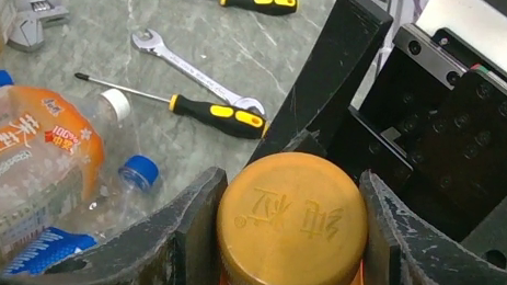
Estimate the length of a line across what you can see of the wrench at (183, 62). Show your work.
Actual size ≈ 17.2 cm
Endpoints: (134, 32), (264, 111)
Apparent size = √((264 − 134)² + (111 − 32)²) = 152 px
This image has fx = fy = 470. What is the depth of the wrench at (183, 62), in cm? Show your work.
Distance = focal length × actual size / apparent size = 470 × 17.2 / 152 = 53.2 cm
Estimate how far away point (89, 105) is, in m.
0.42
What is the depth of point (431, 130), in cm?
18.7
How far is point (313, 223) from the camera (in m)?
0.12
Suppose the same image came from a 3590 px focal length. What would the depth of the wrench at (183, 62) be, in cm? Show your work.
Distance = focal length × actual size / apparent size = 3590 × 17.2 / 152 = 406.2 cm
